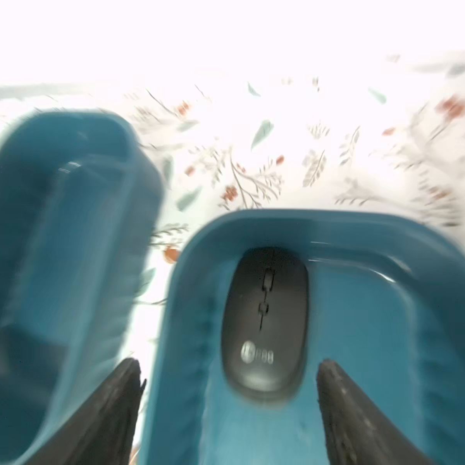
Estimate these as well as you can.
How much lateral travel brings the tool tip in line with the black mouse at [264, 321] in meters? Format: JSON Count left as positive.
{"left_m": -0.024}
Going 0.037 m along the direction the fingers point: short of the black mouse at [264, 321] still? Format: JSON
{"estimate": true}
